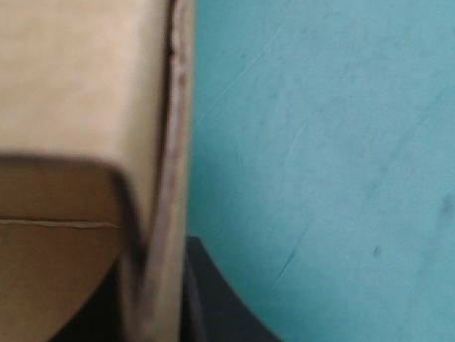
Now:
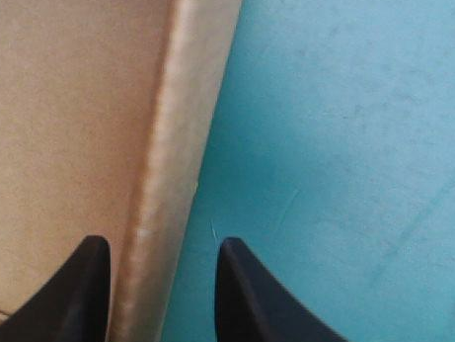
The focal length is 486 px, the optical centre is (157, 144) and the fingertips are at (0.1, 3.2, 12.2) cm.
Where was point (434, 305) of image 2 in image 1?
[423, 211]
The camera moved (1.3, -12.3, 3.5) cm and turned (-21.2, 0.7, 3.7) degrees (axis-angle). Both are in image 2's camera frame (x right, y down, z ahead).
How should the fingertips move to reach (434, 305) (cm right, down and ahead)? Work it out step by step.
Same point in image 1: (423, 211)
Lens distortion: small
Without the rotation = (423, 211) rotated by (21.2, -0.7, -3.7) degrees = (420, 11)
Shift in y = 11 − 305 = -294 px
Pixels from centre = 11 − 144 = -133 px
Depth = (focal length × move down − pixels from centre × move ahead) / shift = (486 × (-12.3) − (-133) × 3.5) / (-294) = (-5977.8 − (-465.5)) / (-294) = -5512.3 / (-294) = 18.7 cm
Right of the camera ≈ 10.5 cm
Down from the camera ≈ 6.1 cm
From the fingertips = (right, down, depth) − fingertips = (10.5, 6.1, 18.7) − (0.1, 3.2, 12.2) = (10.4, 2.9, 6.5) cm
Between the fingers? no
